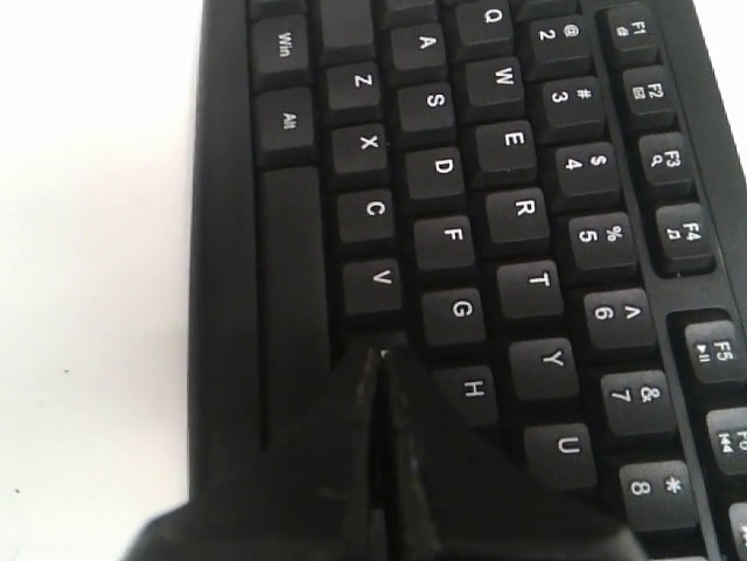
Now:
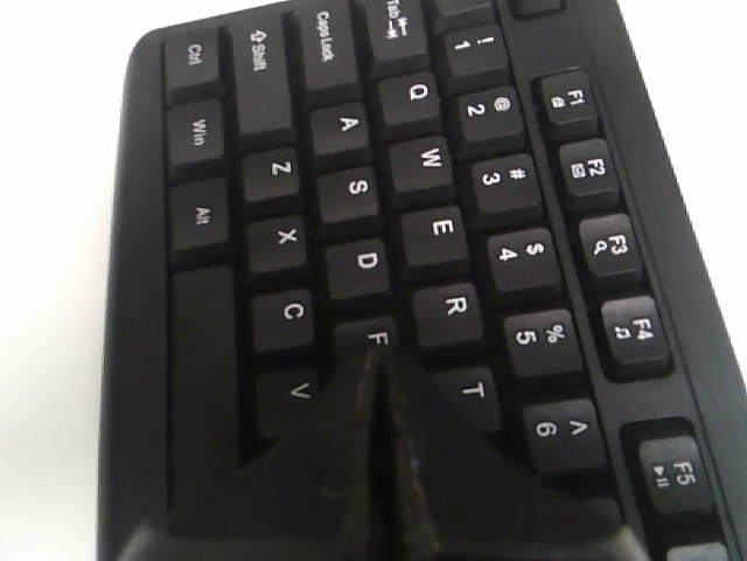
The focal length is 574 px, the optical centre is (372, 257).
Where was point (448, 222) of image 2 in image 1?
[519, 135]
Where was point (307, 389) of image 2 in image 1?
[390, 276]
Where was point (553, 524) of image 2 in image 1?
on the gripper
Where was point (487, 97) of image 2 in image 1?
[557, 24]
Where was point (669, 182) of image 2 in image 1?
[718, 108]
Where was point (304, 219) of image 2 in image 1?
[384, 127]
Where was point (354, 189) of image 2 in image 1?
[432, 103]
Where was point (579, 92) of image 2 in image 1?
[641, 24]
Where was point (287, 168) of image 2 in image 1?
[369, 81]
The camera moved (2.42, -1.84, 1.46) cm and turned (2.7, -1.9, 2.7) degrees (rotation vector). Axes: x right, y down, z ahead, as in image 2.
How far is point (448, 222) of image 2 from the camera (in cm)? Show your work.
In image 1: (519, 135)
Lens distortion: small
With the camera's turn undone = (519, 135) rotated by (-2.7, 1.9, -2.7) degrees = (533, 155)
Disparity in x = 533 − 448 = 85 px
Pixels from centre = 533 − 372 = 161 px
Depth = (focal length × move right − pixels from centre × move ahead) / disparity = (574 × 2.42 − 161 × 1.46) / 85 = (1389.08 − 235.06) / 85 = 1154.02 / 85 = 13.6 cm
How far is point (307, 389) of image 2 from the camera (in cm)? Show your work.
In image 1: (390, 276)
Lens distortion: small
With the camera's turn undone = (390, 276) rotated by (-2.7, 1.9, -2.7) degrees = (411, 302)
Disparity in x = 411 − 307 = 104 px
Pixels from centre = 411 − 372 = 39 px
Depth = (focal length × move right − pixels from centre × move ahead) / disparity = (574 × 2.42 − 39 × 1.46) / 104 = (1389.08 − 56.94) / 104 = 1332.14 / 104 = 12.8 cm
